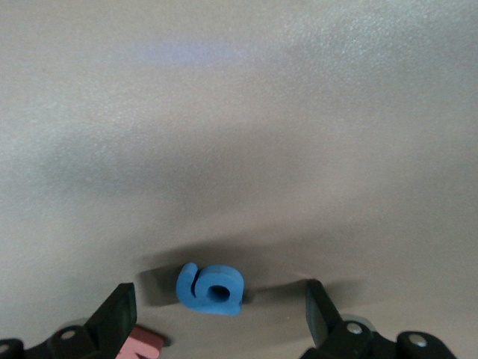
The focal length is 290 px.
* **sideways offset of the blue letter at (210, 289) from fingertips (cm; count right as positive):** -0.5
* **horizontal and vertical TCP correction for the red letter at (142, 343) (cm; use signs: + is right and up):** [-4.2, -2.6]
